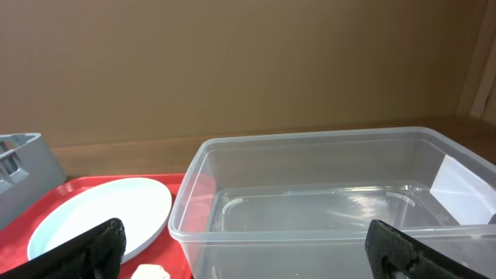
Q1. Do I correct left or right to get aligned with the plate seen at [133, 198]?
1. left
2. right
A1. 1

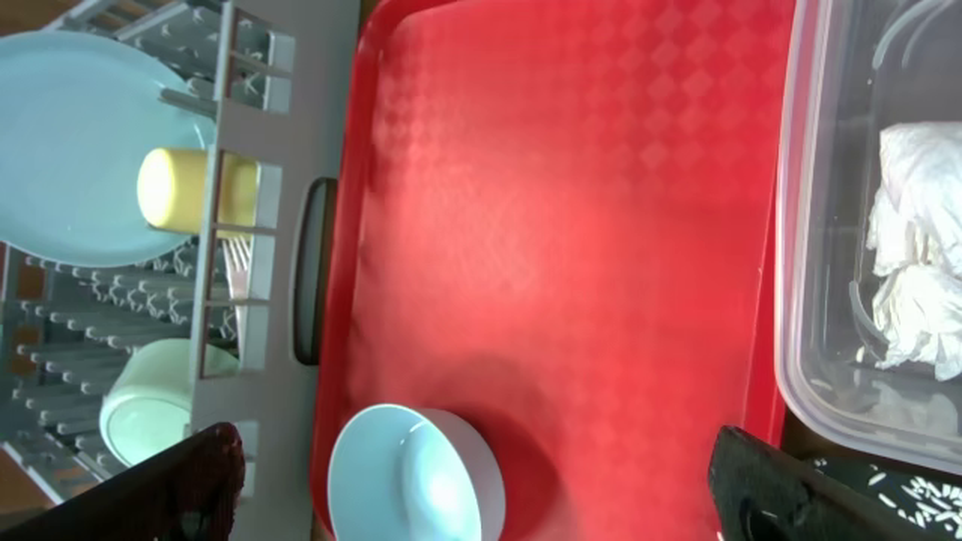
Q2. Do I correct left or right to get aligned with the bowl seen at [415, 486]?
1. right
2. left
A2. 2

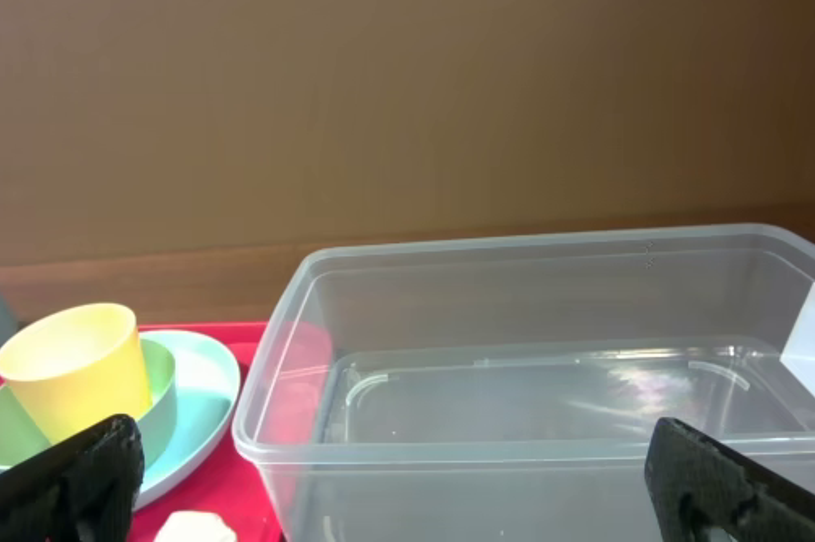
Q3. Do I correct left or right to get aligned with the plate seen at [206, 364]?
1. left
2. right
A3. 1

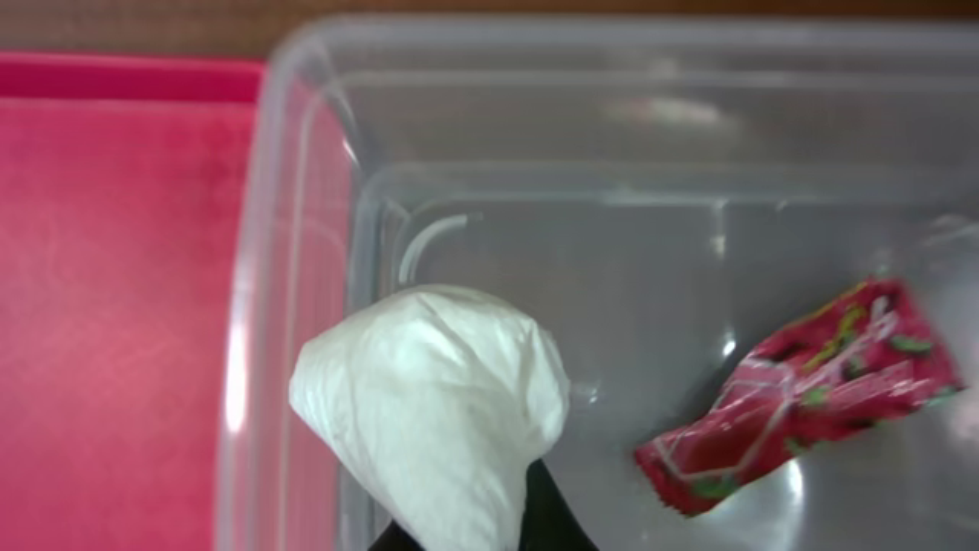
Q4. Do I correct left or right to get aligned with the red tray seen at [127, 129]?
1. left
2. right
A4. 1

